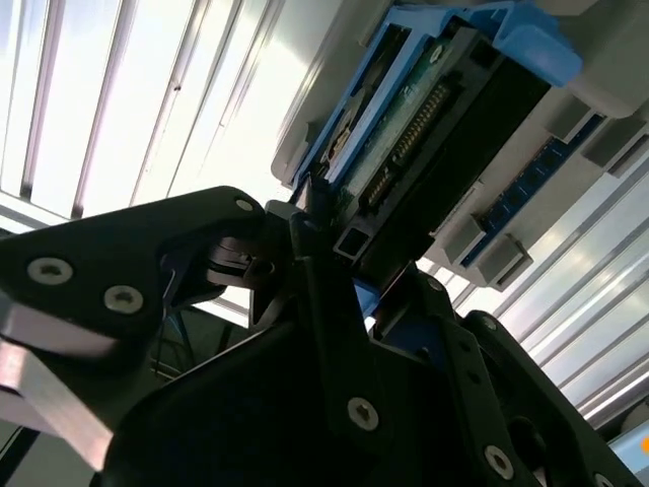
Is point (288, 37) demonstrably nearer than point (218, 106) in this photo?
Yes

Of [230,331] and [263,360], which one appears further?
[230,331]

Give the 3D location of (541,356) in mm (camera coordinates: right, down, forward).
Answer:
(214, 114, 391)

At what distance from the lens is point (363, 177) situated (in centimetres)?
12.2

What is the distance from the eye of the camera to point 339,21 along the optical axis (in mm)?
246

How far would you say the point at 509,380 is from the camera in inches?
4.17

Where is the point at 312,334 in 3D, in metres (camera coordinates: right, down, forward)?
(-0.002, 0.019, 0.080)

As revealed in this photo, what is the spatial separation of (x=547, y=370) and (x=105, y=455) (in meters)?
0.442

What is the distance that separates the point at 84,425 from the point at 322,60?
0.246 metres

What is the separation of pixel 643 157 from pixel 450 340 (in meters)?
0.288

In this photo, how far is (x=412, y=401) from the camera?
0.274ft

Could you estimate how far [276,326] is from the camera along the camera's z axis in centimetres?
8.8

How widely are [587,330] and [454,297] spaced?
0.134m

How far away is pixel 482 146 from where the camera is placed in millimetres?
100

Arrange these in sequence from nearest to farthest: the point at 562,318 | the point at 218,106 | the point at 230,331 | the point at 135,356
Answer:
the point at 135,356 < the point at 218,106 < the point at 562,318 < the point at 230,331

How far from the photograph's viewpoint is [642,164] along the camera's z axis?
0.289 metres

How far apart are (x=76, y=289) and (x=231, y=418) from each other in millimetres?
34

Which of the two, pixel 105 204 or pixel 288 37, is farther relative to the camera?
pixel 105 204

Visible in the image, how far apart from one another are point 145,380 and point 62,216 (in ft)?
1.035

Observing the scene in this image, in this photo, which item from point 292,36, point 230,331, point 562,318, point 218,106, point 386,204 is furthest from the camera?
point 230,331

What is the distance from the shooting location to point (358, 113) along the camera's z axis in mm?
175

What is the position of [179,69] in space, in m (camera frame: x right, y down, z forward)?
(-0.095, -0.113, 0.264)

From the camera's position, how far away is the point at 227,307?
368mm
